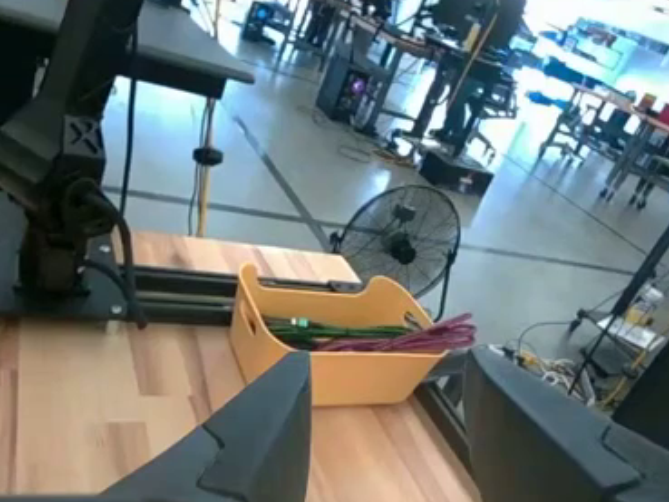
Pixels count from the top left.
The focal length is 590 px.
* **distance between point (280, 194) and point (455, 98) (meters):** 1.85
* **point (490, 386) vs point (145, 421) farther:** point (145, 421)
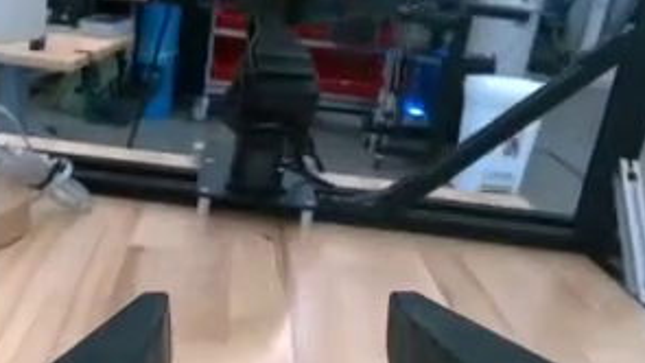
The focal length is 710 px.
* **distance between point (637, 29) and point (519, 42) (meters):** 3.86
* **point (361, 66) vs point (569, 289) farther:** point (361, 66)
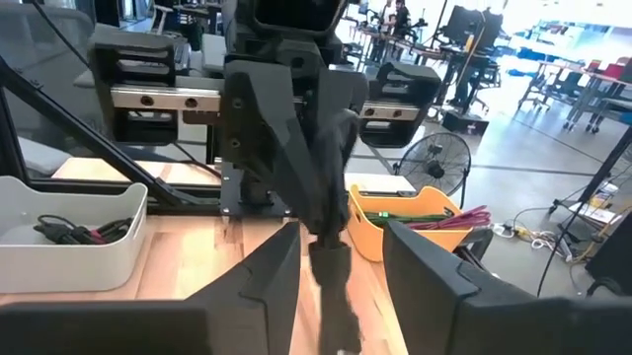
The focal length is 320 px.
* **distance between point (467, 127) and point (301, 47) (meters):** 4.42
* **point (547, 113) vs point (328, 118) farther:** point (547, 113)
